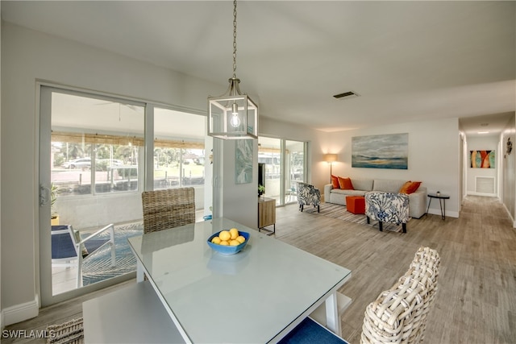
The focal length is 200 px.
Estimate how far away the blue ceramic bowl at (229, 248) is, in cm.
133.5
